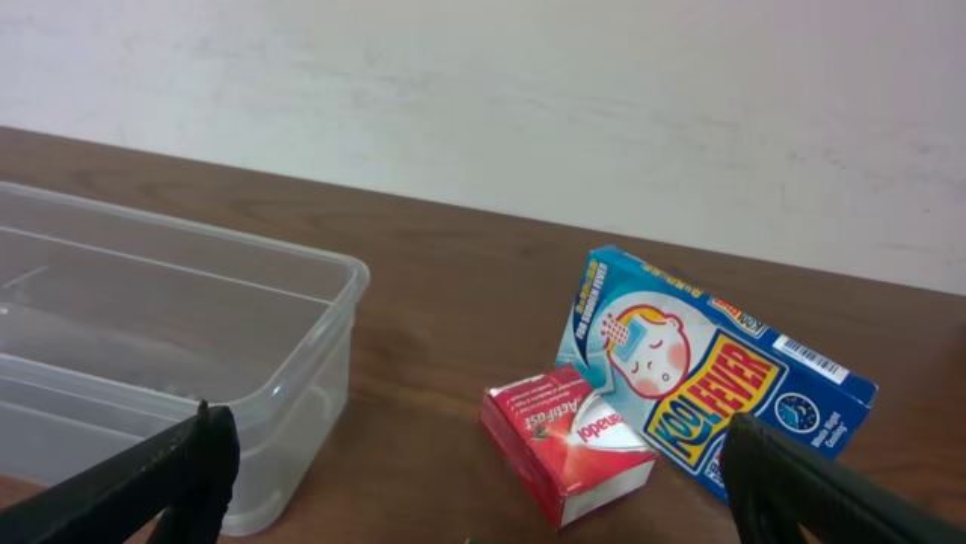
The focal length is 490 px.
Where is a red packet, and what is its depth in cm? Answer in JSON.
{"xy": [578, 455], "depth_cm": 26.7}
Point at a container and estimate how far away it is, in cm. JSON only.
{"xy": [166, 312], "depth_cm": 34.3}
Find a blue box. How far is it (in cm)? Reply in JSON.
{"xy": [686, 363], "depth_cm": 29.6}
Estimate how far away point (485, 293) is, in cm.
45.6
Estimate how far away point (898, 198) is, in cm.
54.2
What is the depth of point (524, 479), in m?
0.283
